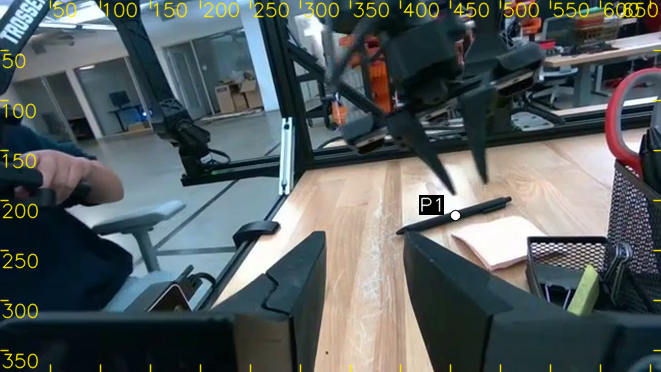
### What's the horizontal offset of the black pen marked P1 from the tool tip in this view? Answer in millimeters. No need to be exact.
right by 129

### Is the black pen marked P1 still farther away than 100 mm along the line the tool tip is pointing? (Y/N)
Y

